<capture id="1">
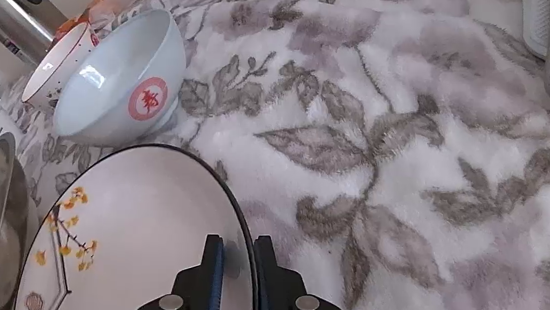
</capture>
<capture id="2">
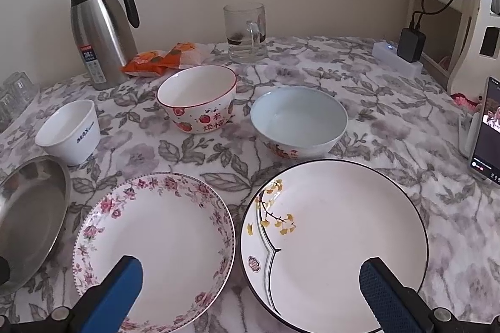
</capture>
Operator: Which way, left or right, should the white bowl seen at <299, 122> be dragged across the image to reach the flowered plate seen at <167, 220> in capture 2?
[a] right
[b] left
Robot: b
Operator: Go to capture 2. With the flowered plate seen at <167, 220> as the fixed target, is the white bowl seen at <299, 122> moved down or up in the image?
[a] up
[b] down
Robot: b
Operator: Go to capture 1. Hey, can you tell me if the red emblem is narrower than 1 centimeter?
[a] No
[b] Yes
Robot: a
